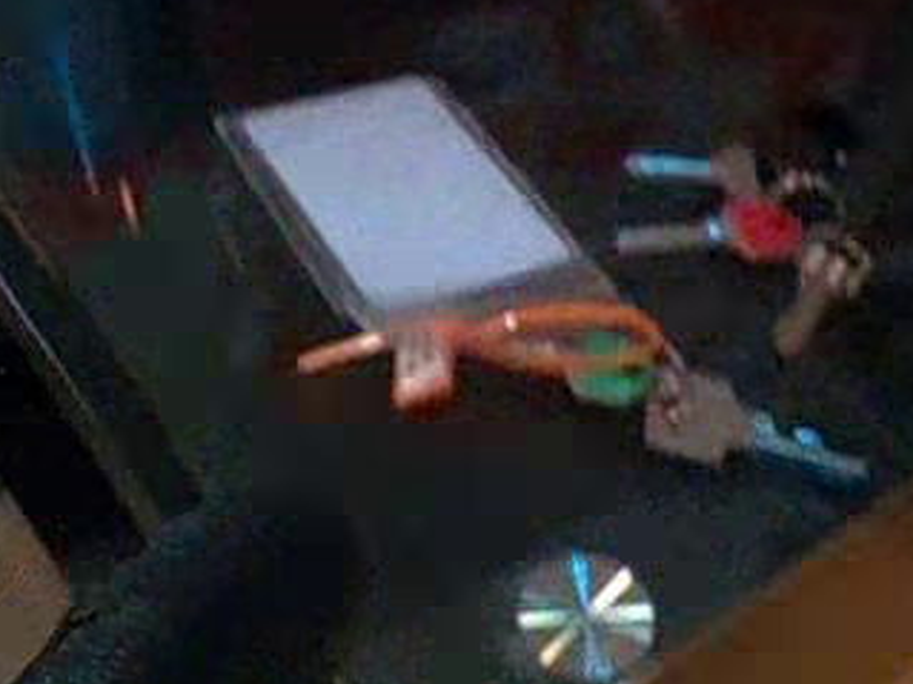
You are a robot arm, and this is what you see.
Planning a pinch grasp on the round metal disc at pixel (x=582, y=605): how wide is it?

Something like 3.1 centimeters.

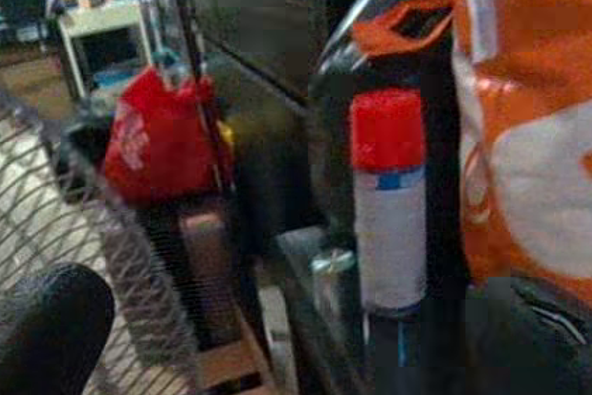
Planning a pinch grasp on the red-capped spray can at pixel (x=385, y=117): how wide is it?

Something like 6.1 centimeters.

